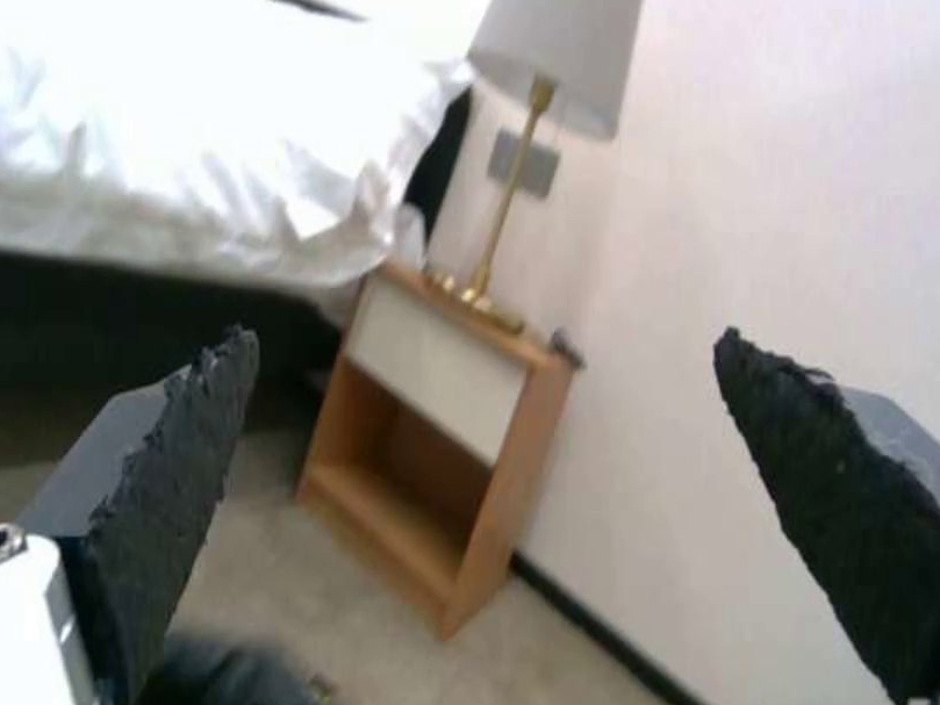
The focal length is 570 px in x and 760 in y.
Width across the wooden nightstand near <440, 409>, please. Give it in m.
0.465 m.

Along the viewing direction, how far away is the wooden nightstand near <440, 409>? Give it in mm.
1035 mm.

